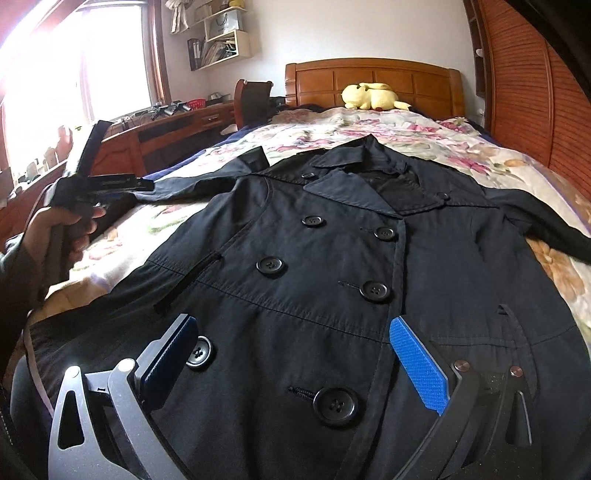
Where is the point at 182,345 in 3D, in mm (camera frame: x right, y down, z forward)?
(-48, 40, 83)

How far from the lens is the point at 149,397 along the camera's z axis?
2.13 inches

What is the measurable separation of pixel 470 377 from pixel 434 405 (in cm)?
1.5

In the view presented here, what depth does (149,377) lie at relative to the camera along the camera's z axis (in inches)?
2.27

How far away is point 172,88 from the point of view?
131.5 centimetres

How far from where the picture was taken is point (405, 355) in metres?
0.089

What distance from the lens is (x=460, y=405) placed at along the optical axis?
41 mm

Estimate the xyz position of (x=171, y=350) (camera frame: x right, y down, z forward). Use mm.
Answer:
(-49, 39, 75)

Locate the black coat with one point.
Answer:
(332, 266)

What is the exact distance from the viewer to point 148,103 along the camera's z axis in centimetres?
122.2

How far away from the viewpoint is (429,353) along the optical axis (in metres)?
0.070

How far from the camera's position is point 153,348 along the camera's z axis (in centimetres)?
7.2

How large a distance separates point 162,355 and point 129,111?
1846mm
